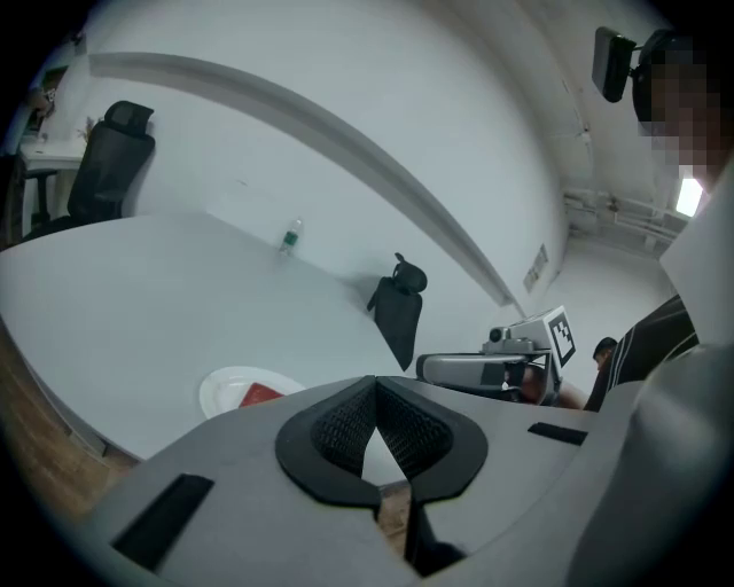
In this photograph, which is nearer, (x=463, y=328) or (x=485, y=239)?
(x=485, y=239)

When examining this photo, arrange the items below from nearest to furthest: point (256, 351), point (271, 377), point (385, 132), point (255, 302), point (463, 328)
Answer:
point (271, 377), point (256, 351), point (255, 302), point (385, 132), point (463, 328)

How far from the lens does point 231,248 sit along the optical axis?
54.1 cm

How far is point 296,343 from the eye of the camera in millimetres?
354

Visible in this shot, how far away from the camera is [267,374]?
0.764ft

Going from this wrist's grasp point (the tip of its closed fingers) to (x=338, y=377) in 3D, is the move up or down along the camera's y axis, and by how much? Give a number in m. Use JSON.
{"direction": "down", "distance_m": 0.123}

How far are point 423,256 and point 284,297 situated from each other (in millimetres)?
1009

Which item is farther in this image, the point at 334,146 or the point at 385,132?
the point at 334,146

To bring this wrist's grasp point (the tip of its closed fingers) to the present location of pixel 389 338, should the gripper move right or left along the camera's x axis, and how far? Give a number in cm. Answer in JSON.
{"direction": "right", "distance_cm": 9.0}

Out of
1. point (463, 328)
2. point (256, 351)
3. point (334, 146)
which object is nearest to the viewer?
point (256, 351)

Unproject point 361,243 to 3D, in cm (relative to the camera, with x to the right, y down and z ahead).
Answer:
(-5.3, -30.7, 104.3)

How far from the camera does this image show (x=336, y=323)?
541mm

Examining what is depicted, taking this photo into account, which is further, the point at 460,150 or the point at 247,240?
the point at 460,150

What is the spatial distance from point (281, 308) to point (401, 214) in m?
0.93

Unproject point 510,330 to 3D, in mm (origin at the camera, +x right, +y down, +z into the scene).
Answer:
(176, 47, 180)

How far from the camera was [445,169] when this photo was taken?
85.4cm

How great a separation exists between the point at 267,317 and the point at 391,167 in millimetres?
979

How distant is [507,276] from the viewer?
4.656 feet

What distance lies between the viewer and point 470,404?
2.61 inches

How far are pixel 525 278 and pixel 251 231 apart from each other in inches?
99.55

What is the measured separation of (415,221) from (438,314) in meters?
0.86

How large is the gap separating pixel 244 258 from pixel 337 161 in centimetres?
71.0

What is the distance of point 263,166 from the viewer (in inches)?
27.59

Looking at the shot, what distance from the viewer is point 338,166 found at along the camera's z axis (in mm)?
823

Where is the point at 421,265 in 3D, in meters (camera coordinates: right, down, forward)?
(0.376, -0.206, 1.242)

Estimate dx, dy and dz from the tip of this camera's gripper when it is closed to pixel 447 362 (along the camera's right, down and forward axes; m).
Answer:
(0.063, 0.010, 0.035)

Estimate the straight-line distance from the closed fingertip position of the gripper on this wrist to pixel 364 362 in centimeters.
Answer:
35.1
